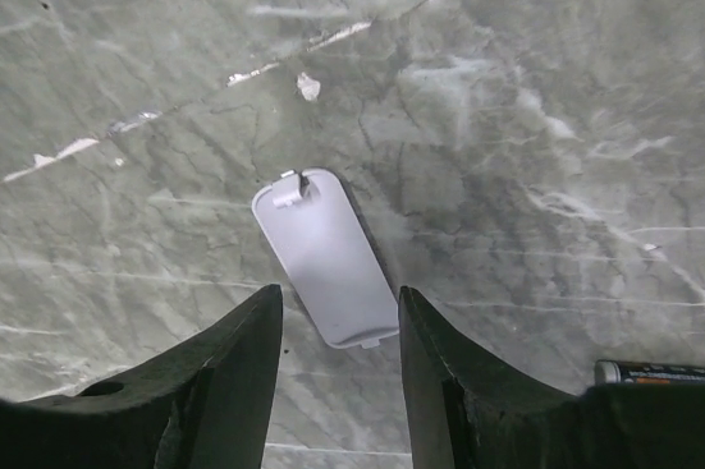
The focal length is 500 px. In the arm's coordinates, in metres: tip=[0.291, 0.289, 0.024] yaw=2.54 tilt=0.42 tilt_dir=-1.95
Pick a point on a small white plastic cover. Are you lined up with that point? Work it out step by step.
Small white plastic cover: pixel (303, 214)
Where the gripper would land: (341, 281)
Error right in the picture ≈ -0.010 m
Error up in the picture ≈ 0.023 m
Picture right, in the arm's axes = (cos(yaw), sin(yaw)) = (cos(2.54), sin(2.54)) = (-0.824, 0.566)
Picture up, in the arm's axes = (-sin(yaw), cos(yaw)) = (-0.566, -0.824)
Move = error right × picture right + error up × picture up = -0.010 × (-0.824, 0.566) + 0.023 × (-0.566, -0.824) = (-0.005, -0.025) m
Goal = tip + move = (0.291, 0.289) + (-0.005, -0.025) = (0.286, 0.264) m
Distance to move = √((-0.005)² + (-0.025)²) = 0.025 m
Lined up (within 0.02 m)? 0.025 ≥ 0.02, so no
